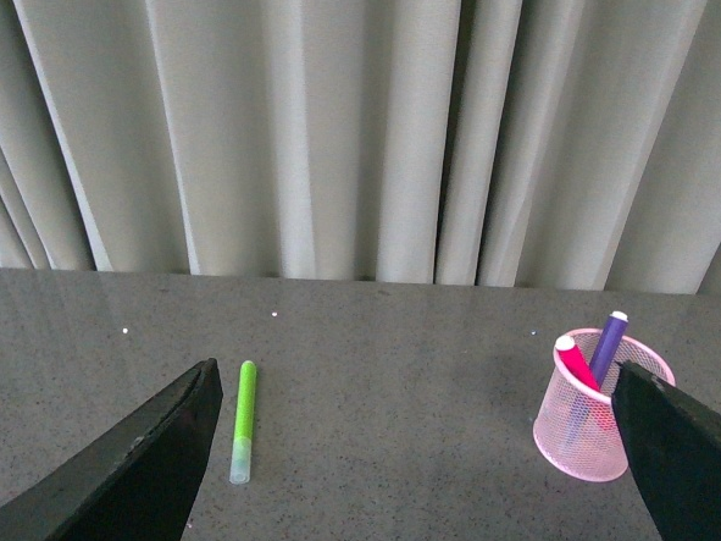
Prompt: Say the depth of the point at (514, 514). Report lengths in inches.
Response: 14.7

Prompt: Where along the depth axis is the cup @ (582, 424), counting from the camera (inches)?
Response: 14.8

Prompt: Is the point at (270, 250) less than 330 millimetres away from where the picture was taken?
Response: No

